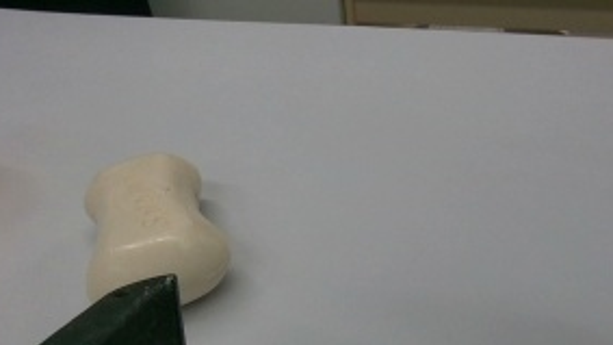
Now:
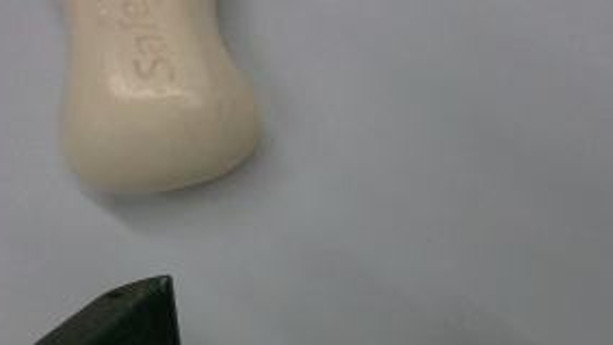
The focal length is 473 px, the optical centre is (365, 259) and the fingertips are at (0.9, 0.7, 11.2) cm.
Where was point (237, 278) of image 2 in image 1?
out of view
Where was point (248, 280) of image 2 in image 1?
out of view
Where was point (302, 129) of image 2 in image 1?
[266, 264]
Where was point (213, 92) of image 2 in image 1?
[194, 228]
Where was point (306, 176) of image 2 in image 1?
[273, 289]
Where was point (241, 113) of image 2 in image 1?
[215, 240]
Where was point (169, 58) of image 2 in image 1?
[165, 216]
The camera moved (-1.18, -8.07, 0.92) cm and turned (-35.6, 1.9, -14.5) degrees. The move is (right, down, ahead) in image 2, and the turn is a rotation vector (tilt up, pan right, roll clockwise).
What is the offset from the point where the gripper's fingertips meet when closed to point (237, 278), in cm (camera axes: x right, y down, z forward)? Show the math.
In image 1: out of view, so can't triangulate
Estimated depth ≈ 13.5 cm
Right of the camera = (x − centre x) × depth ÷ focal length = (237 − 365) × 13.5 ÷ 473 = -3.7 cm
Down from the camera = (y − centre y) × depth ÷ focal length = (278 − 259) × 13.5 ÷ 473 = 0.5 cm
From the fingertips = (right, down, depth) − fingertips = (-3.7, 0.5, 13.5) − (0.9, 0.7, 11.2) = (-4.6, -0.2, 2.3) cm
Would closing now pinch that exact spot? no
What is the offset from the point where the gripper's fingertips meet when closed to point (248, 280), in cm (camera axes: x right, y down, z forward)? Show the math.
In image 1: out of view, so can't triangulate
Estimated depth ≈ 13.5 cm
Right of the camera = (x − centre x) × depth ÷ focal length = (248 − 365) × 13.5 ÷ 473 = -3.3 cm
Down from the camera = (y − centre y) × depth ÷ focal length = (280 − 259) × 13.5 ÷ 473 = 0.6 cm
From the fingertips = (right, down, depth) − fingertips = (-3.3, 0.6, 13.5) − (0.9, 0.7, 11.2) = (-4.2, -0.1, 2.3) cm
Would closing now pinch that exact spot? no
